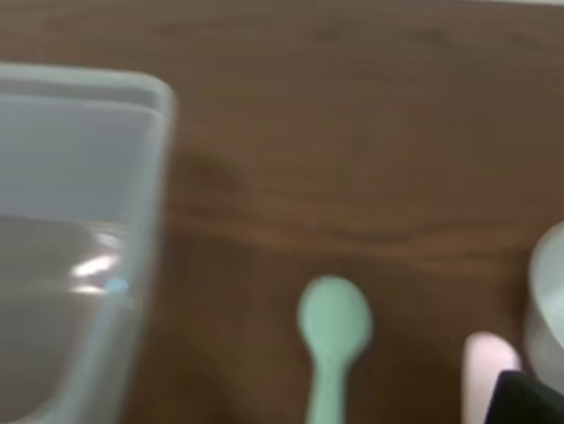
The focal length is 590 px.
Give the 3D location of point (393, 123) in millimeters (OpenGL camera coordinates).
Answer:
(77, 63, -433)

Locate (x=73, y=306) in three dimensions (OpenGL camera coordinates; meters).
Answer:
(-0.108, -0.049, -0.295)

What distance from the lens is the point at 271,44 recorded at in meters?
0.499

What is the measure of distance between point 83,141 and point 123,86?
4.2cm

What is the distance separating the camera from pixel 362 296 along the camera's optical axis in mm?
316

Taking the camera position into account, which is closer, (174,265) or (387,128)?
(174,265)

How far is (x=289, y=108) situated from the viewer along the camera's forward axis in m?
0.436

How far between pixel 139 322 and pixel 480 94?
31.5 cm

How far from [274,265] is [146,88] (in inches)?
4.70

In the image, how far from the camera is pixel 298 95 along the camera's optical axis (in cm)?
44.9

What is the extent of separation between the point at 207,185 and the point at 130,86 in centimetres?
10.7

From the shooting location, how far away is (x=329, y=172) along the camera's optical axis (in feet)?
1.278

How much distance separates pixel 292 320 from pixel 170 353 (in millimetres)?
64

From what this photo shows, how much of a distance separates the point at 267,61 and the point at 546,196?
0.225 m

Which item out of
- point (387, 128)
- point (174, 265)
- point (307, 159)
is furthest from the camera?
point (387, 128)

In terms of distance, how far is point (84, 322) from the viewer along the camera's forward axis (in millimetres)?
289

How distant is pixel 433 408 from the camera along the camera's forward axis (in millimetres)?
280

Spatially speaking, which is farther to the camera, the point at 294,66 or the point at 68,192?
the point at 294,66

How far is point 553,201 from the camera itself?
38.7 centimetres

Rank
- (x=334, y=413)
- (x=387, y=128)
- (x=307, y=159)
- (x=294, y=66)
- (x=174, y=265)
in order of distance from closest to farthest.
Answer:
(x=334, y=413) → (x=174, y=265) → (x=307, y=159) → (x=387, y=128) → (x=294, y=66)

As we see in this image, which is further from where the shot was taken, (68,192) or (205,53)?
(205,53)

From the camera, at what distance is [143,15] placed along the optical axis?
20.61 inches

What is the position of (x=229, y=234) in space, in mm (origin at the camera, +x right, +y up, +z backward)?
(-32, -13, -343)
